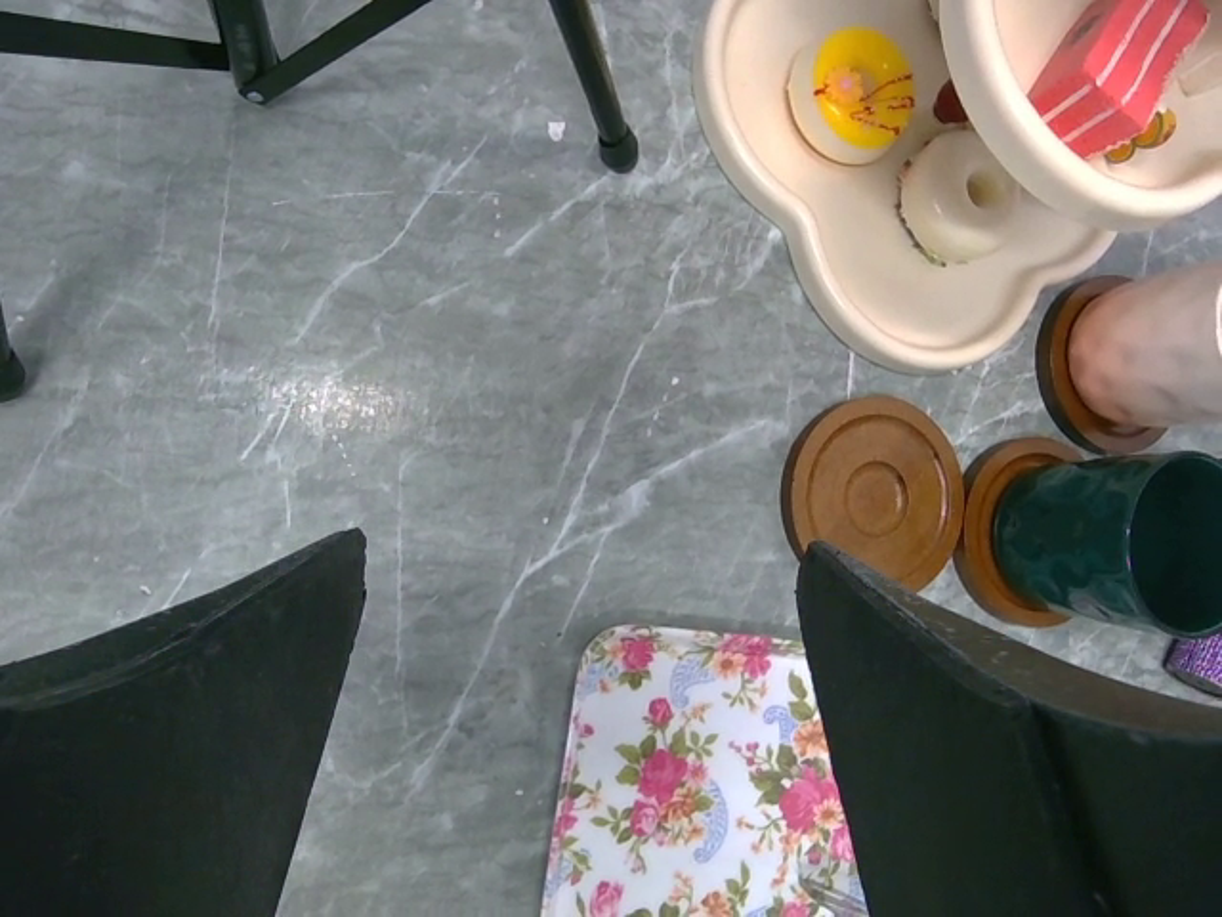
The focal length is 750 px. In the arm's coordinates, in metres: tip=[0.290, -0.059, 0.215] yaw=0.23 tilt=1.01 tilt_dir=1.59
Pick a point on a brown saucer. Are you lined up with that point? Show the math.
Brown saucer: at (871, 486)
Where the gripper would land if it went straight down: (456, 539)
Gap right in the picture ~ 0.219 m
Gap up in the picture ~ 0.030 m
Picture right, in the arm's axes = (cos(yaw), sin(yaw)) = (cos(0.23), sin(0.23)) = (0.974, 0.228)
Picture up, in the arm's axes = (-sin(yaw), cos(yaw)) = (-0.228, 0.974)
Move = gap right * picture right + gap up * picture up = 0.219 * (0.974, 0.228) + 0.030 * (-0.228, 0.974) = (0.206, 0.079) m
New position = tip + move = (0.290, -0.059) + (0.206, 0.079) = (0.496, 0.020) m
Length of the move = sqrt(0.206**2 + 0.079**2) = 0.221 m
Lined up (within 0.02 m)? 0.221 >= 0.02, so no
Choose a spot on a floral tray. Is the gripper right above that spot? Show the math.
Floral tray: at (697, 807)
Where the gripper would land if it went straight down: (456, 539)
Gap right in the picture ~ 0.120 m
Gap up in the picture ~ -0.131 m
Picture right, in the arm's axes = (cos(yaw), sin(yaw)) = (cos(0.23), sin(0.23)) = (0.974, 0.228)
Picture up, in the arm's axes = (-sin(yaw), cos(yaw)) = (-0.228, 0.974)
Move = gap right * picture right + gap up * picture up = 0.120 * (0.974, 0.228) + (-0.131) * (-0.228, 0.974) = (0.147, -0.100) m
New position = tip + move = (0.290, -0.059) + (0.147, -0.100) = (0.437, -0.159) m
Length of the move = sqrt(0.147**2 + (-0.100)**2) = 0.178 m
Lined up (within 0.02 m)? 0.178 >= 0.02, so no
